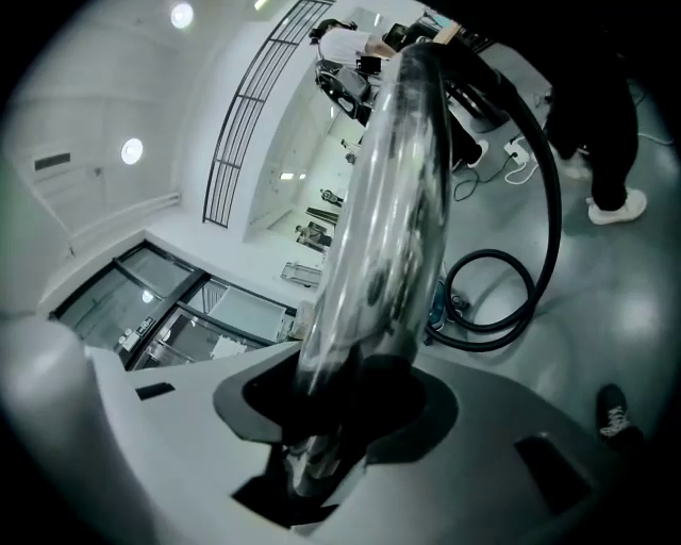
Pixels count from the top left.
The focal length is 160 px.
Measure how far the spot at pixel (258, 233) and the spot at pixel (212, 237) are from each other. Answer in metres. ~1.325 m
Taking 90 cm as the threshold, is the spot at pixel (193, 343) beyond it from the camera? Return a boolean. true
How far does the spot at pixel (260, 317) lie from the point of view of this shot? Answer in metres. ~2.809 m
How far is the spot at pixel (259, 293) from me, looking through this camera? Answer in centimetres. ~307.9 cm
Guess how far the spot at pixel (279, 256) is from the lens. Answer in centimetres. ~404.2 cm
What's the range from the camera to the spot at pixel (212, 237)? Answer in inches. ~128.0 in
